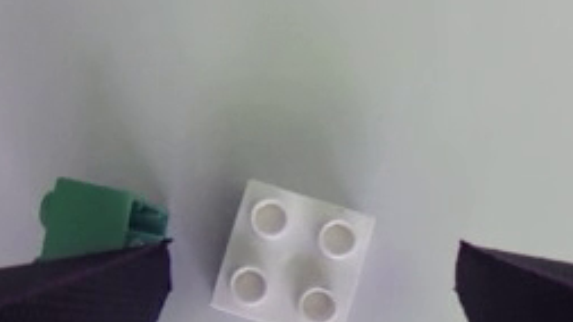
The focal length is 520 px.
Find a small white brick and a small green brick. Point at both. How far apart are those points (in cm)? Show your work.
Small white brick: at (297, 261), depth ≈ 11.5 cm
Small green brick: at (96, 221), depth ≈ 10.1 cm
Offset across the image ≈ 4.4 cm
Depth offset = 11.5 − 10.1 = 1.4 cm
Distance = √(offset across the image² + depth offset²) = √(4.4² + 1.4²) = 4.6 cm
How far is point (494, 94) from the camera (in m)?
0.152
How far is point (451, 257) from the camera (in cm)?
13.8
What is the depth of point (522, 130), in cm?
15.0
